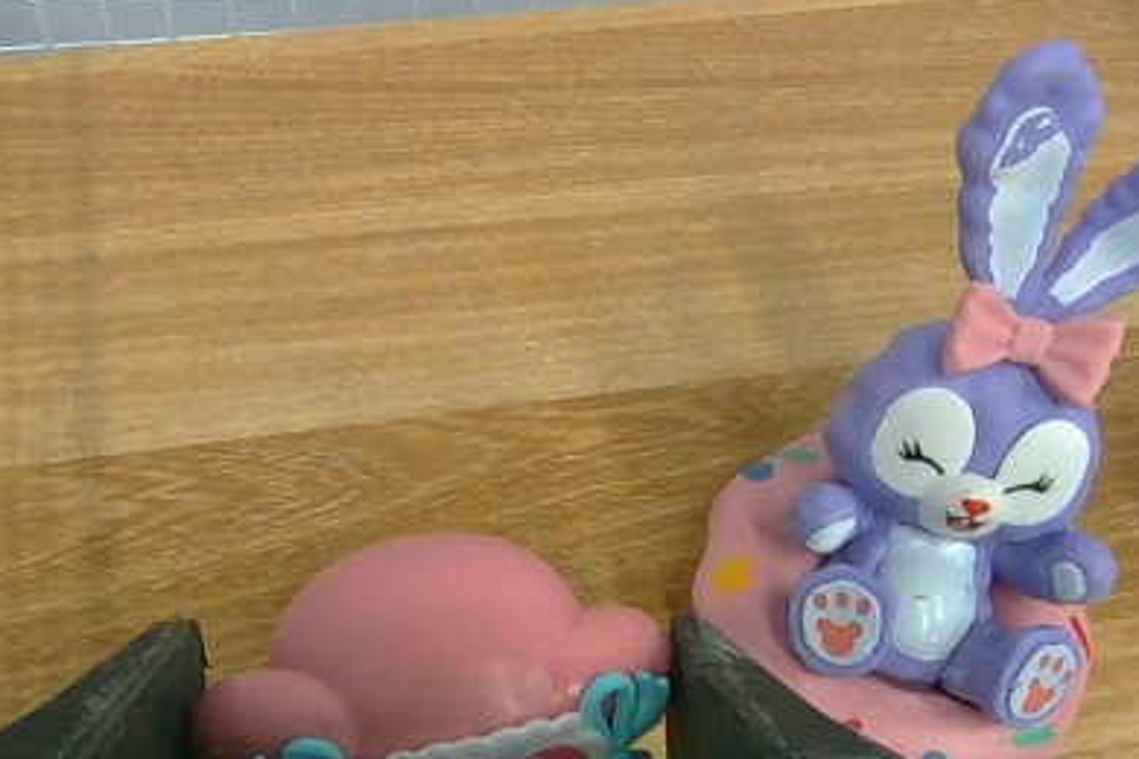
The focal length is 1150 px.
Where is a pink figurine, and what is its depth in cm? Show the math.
Position in the image: (445, 707)
Opposite edges: (196, 758), (667, 642)
Span in the image = √((667 − 196)² + (758 − 642)²) = 485 px
Real span ≈ 5.6 cm
Distance = focal length × real span ÷ span in the image = 1150 × 5.6 ÷ 485 = 13.3 cm
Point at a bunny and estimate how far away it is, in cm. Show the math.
Position in the image: (965, 445)
Opposite edges: (895, 677), (1118, 179)
Span in the image = √((1118 − 895)² + (677 − 179)²) = 546 px
Real span ≈ 7.4 cm
Distance = focal length × real span ÷ span in the image = 1150 × 7.4 ÷ 546 = 15.6 cm
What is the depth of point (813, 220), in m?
0.226
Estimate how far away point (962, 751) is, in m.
0.164
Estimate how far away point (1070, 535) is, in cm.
16.1
